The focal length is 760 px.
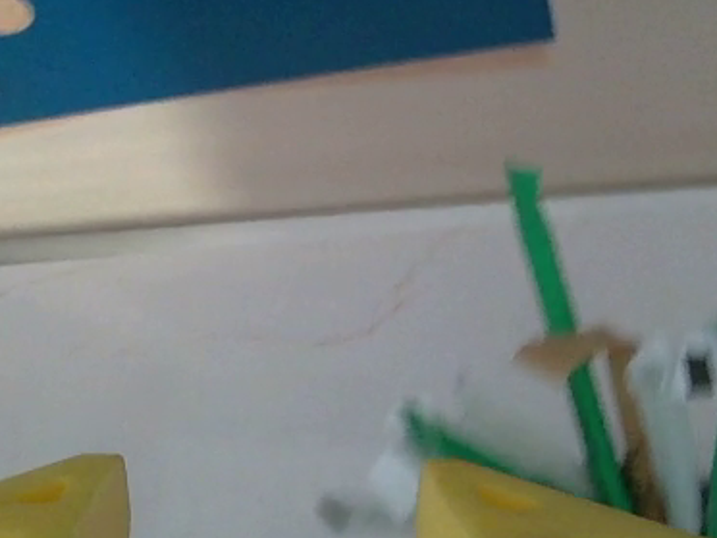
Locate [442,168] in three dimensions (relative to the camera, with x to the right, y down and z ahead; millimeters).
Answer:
(45, -56, 426)

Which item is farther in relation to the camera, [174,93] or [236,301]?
[236,301]

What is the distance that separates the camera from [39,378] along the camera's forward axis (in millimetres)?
498

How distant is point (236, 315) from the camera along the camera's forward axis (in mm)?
467

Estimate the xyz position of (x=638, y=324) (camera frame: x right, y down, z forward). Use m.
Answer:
(0.136, 0.027, 0.393)

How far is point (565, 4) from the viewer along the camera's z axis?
29.5 centimetres

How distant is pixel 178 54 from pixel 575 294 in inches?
9.20

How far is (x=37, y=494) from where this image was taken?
7.8 cm

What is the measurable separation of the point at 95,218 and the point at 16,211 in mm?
62

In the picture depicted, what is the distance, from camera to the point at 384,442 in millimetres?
411

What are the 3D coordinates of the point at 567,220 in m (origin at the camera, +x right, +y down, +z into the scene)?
(0.111, -0.027, 0.424)

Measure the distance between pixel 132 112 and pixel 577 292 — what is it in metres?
0.251

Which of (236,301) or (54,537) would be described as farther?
(236,301)

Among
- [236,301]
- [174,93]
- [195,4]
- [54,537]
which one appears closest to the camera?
[54,537]

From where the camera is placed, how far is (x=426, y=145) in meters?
0.402

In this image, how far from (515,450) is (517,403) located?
20.6 centimetres

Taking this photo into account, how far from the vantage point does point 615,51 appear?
321 millimetres

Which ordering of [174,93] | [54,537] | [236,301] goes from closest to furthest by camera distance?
[54,537] < [174,93] < [236,301]

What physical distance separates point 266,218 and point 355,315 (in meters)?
0.098

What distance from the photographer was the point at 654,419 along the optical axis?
179mm

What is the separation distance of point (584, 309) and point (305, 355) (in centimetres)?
15.3

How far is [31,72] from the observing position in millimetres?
357

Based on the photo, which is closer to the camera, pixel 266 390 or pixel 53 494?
pixel 53 494
